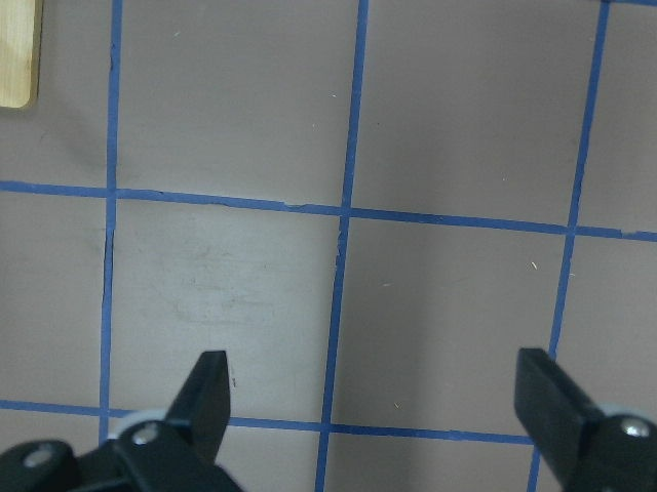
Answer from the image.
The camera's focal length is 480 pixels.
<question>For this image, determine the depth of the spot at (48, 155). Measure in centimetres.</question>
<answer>48 centimetres.</answer>
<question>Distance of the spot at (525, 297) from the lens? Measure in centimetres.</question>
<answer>51 centimetres.</answer>
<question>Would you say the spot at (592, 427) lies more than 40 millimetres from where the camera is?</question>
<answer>Yes.</answer>
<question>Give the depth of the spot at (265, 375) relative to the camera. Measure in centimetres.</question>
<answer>51 centimetres.</answer>
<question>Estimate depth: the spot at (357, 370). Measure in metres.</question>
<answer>0.51 metres.</answer>
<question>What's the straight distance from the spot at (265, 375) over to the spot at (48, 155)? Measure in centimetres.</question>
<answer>31 centimetres.</answer>
